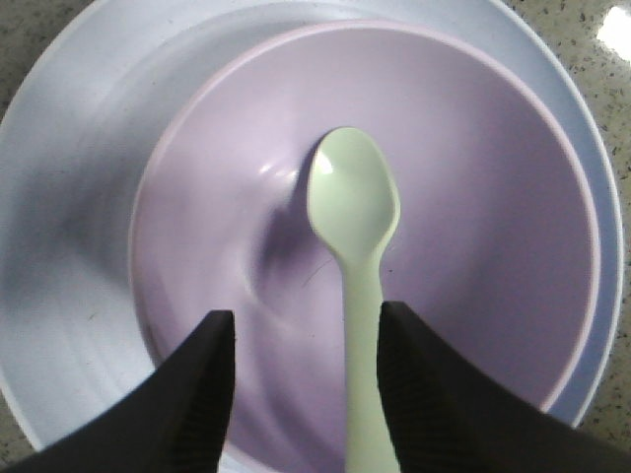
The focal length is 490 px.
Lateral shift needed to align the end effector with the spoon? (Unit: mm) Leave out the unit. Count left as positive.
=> -18
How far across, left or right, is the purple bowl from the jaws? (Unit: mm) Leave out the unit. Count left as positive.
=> -67
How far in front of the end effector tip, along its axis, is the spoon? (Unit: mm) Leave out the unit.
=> 64
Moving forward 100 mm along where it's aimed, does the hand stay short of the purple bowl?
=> No.
